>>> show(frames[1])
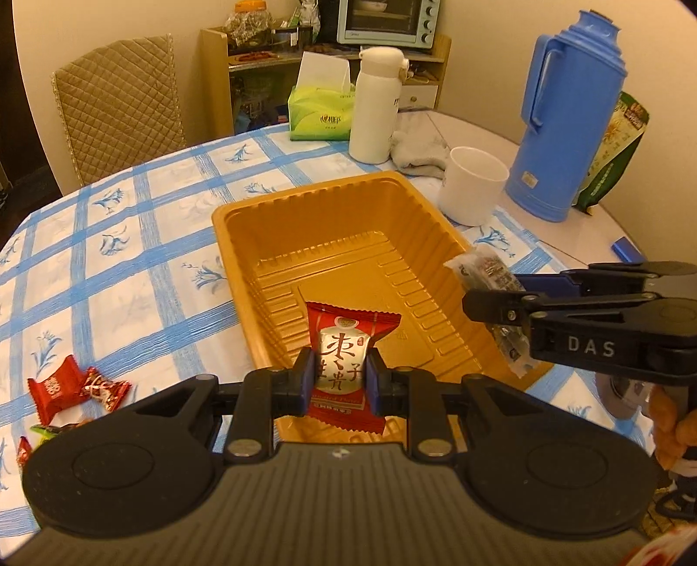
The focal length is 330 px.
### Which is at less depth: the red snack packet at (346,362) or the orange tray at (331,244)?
The red snack packet.

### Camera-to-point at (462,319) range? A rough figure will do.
30 cm.

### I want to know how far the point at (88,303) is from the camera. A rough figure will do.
29 cm.

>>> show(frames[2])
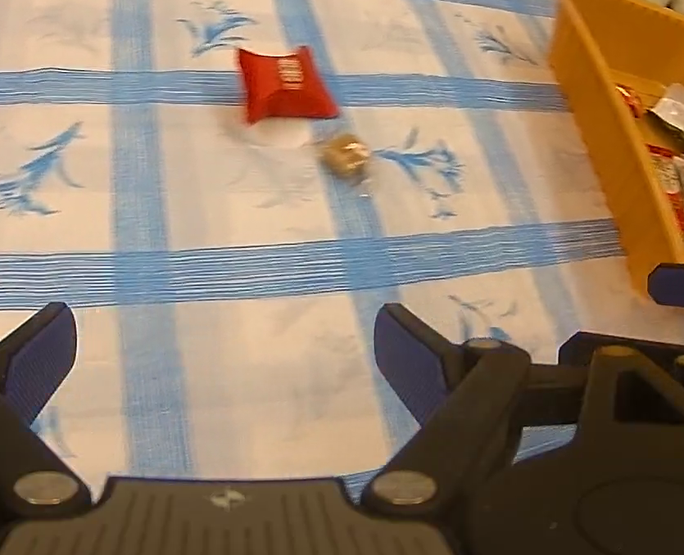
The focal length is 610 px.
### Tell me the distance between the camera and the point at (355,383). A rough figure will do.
28 cm.

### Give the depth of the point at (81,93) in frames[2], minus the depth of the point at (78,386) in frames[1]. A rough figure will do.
9 cm.

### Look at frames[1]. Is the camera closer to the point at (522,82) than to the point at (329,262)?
No.

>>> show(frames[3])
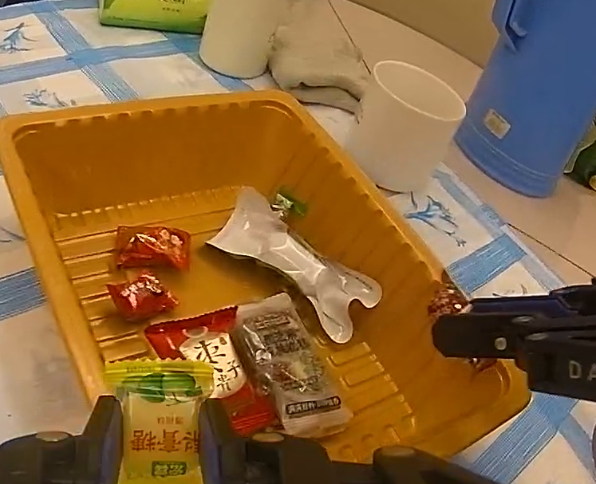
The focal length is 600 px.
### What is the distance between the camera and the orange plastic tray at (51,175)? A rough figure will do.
34 cm.

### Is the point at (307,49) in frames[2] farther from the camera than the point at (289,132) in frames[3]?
No.

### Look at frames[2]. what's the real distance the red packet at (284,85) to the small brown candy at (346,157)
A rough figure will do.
5 cm.

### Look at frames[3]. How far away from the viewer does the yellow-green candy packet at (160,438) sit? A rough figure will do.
14 cm.

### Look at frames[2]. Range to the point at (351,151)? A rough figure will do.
33 cm.

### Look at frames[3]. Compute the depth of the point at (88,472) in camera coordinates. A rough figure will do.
9 cm.

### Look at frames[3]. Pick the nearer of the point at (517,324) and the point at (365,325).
The point at (517,324).

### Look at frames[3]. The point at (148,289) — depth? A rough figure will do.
32 cm.

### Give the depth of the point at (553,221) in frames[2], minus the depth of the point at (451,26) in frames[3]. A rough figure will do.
-88 cm.

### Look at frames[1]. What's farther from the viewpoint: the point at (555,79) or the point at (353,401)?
The point at (555,79).

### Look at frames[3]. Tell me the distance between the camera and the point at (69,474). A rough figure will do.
9 cm.

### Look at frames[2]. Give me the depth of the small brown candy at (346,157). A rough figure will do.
33 cm.

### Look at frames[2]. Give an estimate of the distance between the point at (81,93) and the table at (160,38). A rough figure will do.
7 cm.

